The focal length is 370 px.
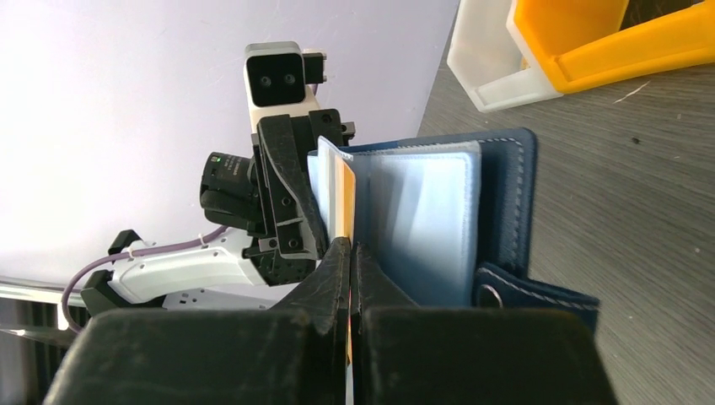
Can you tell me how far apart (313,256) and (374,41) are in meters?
0.566

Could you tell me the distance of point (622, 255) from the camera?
227mm

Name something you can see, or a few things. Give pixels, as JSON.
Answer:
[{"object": "thin tan card", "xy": [342, 198]}]

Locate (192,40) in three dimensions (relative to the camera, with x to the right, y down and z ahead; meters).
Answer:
(-0.294, -0.288, 0.637)

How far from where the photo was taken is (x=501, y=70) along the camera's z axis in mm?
371

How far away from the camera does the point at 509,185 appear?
96 millimetres

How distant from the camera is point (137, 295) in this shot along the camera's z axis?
0.427m

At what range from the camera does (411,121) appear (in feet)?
2.417

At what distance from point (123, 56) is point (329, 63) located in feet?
1.187

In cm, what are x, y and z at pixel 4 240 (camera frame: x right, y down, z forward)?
(-73.9, 7.6, 75.2)

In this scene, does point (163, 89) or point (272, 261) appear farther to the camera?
point (163, 89)

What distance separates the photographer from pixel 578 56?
0.233 m

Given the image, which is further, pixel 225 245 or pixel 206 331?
pixel 225 245

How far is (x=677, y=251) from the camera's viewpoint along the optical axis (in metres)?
0.196

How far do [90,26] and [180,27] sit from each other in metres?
0.145

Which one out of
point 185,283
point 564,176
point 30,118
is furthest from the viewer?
point 30,118

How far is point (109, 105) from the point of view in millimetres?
666

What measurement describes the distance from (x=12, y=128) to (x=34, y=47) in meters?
0.161
